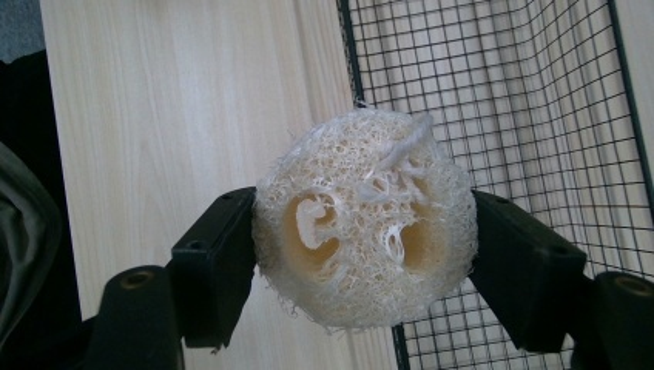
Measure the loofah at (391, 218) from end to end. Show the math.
Real span ~ 5.4 cm
Endpoints: (253, 218), (474, 218)
Span in the image = 474 - 253 = 221 px
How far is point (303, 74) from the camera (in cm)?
26.8
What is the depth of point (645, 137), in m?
0.25
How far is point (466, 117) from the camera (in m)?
0.26
